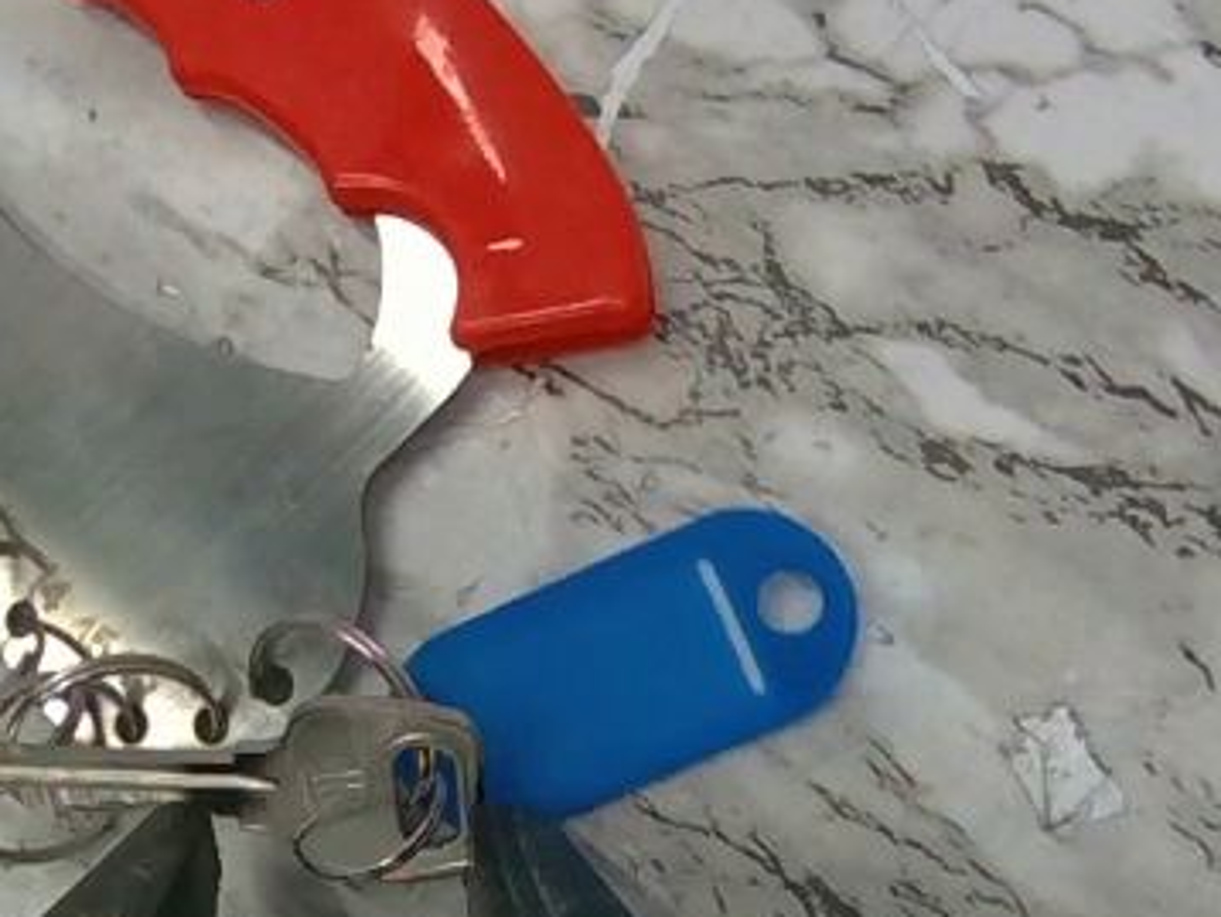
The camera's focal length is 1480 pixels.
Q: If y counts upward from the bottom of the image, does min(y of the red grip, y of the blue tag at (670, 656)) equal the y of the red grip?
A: No
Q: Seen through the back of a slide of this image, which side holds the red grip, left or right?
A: Right
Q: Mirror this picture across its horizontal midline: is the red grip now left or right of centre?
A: Left
